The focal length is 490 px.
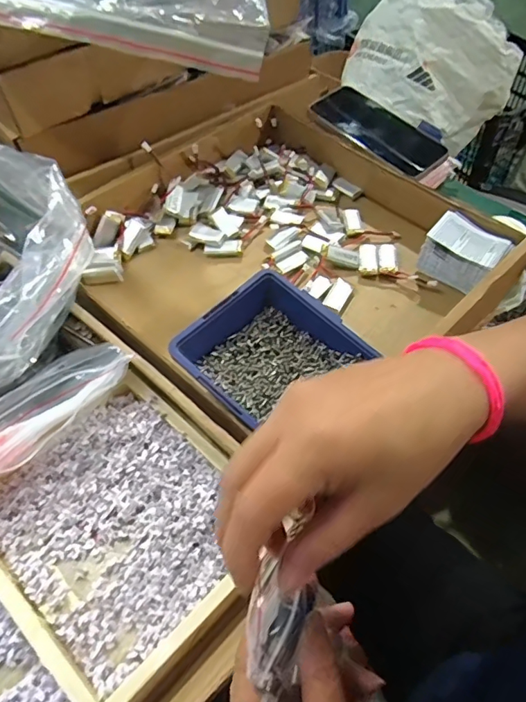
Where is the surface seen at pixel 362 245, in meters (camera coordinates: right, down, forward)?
(0.111, -0.117, 0.548)

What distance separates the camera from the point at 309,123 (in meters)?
0.607

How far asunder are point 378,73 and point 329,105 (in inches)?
25.63

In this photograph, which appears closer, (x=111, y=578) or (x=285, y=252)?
(x=111, y=578)

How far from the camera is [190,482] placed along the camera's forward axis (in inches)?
14.53

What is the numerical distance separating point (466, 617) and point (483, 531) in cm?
58.9

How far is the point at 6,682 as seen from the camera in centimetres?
30.9

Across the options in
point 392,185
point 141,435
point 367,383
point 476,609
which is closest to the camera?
point 367,383

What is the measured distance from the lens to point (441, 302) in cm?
49.6

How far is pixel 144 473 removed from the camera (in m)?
0.379

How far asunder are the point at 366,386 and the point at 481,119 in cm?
135.3

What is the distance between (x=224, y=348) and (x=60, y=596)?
0.714 feet

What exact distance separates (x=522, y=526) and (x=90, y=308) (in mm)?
938

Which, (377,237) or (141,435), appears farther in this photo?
(377,237)

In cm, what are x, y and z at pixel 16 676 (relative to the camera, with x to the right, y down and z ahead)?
(-15.4, 20.4, 31.0)

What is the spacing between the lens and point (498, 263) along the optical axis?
455 mm

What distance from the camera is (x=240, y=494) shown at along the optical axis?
0.195 meters

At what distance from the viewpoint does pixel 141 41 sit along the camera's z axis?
0.433 meters

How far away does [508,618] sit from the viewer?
0.456 metres

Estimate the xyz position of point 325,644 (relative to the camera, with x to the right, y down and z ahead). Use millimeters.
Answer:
(31, 144, 232)

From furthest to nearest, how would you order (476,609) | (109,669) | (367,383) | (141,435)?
1. (476,609)
2. (141,435)
3. (109,669)
4. (367,383)

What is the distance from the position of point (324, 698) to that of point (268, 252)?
16.66 inches

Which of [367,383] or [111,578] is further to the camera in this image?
[111,578]
